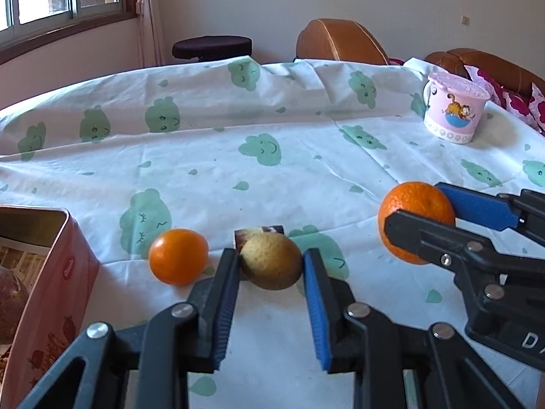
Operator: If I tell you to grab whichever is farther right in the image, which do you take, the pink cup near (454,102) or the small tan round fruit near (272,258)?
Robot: The pink cup
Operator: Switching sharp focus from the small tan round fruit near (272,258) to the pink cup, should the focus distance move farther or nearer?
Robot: Farther
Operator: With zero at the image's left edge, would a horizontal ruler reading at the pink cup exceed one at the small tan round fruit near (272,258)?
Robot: Yes
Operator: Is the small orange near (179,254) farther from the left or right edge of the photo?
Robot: Right
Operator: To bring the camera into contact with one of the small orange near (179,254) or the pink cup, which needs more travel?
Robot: The pink cup
